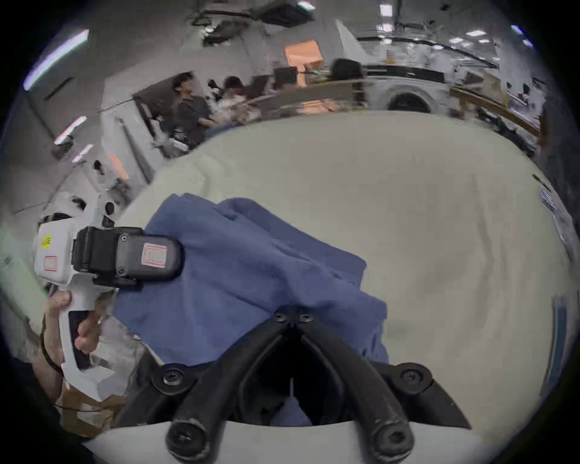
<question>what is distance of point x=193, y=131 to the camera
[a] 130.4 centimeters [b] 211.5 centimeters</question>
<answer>a</answer>
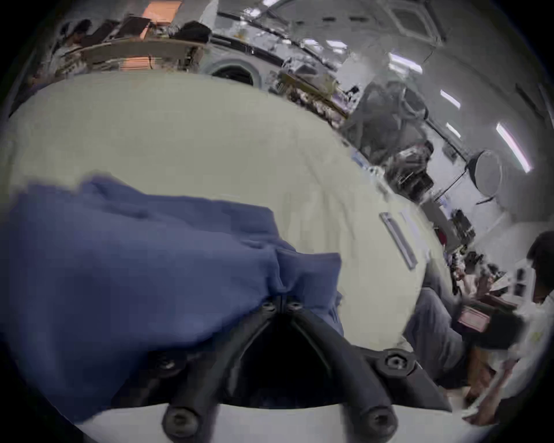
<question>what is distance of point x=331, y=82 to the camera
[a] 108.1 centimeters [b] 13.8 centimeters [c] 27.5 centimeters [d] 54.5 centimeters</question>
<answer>a</answer>
